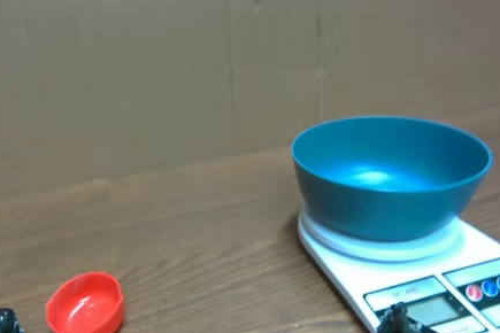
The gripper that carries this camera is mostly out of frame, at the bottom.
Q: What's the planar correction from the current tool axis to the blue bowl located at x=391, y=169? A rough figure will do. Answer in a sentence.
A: It's 21 cm right and 8 cm down in the gripper's frame.
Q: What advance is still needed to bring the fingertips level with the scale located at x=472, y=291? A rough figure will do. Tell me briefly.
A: Roughly 16 cm ahead of the tips.
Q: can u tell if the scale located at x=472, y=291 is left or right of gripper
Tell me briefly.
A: Going by the photo, right.
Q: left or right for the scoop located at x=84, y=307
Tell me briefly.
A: Left, that's it.
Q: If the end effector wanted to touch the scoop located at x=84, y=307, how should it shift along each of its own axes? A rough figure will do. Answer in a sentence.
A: In the gripper frame, the offset from the fingertips to the scoop located at x=84, y=307 is 11 cm left, 16 cm down and 19 cm forward.
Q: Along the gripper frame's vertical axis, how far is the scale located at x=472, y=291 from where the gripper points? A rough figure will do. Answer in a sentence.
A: In the gripper's frame, the vertical correction needed to align with the scale located at x=472, y=291 is 12 cm down.
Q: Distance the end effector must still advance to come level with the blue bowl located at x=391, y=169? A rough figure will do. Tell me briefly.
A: Close to 31 cm.
